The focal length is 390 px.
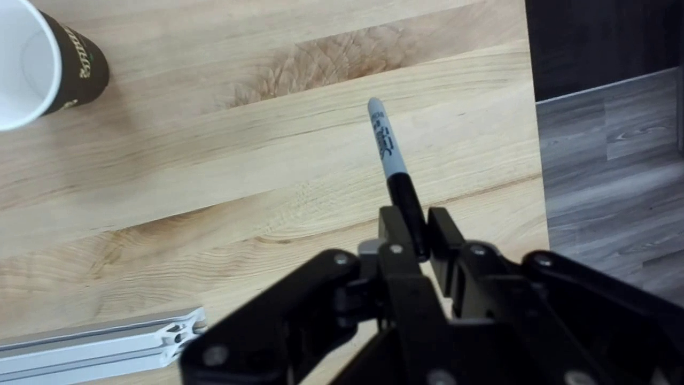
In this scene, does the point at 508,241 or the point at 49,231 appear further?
the point at 508,241

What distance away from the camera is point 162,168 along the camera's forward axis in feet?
1.21

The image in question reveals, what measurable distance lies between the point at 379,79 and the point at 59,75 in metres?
0.26

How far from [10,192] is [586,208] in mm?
1677

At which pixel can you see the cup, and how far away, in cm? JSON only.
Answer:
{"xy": [83, 66], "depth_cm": 28.7}

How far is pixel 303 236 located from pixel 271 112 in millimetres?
128

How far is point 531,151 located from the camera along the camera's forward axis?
0.42 meters

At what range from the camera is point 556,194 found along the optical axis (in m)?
1.47

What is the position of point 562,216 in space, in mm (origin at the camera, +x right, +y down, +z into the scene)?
(827, 86, 1490)

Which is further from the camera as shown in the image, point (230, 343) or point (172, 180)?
point (172, 180)

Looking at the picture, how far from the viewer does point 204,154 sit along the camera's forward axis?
0.37 m

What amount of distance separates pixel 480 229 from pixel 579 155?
1252 millimetres

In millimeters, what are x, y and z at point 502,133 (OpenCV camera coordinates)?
(166, -64, 414)

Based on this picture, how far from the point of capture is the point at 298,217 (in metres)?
0.40

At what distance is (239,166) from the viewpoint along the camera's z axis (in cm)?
37.9

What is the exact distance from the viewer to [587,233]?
59.94 inches

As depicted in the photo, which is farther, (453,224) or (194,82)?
(194,82)

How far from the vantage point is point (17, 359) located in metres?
0.36
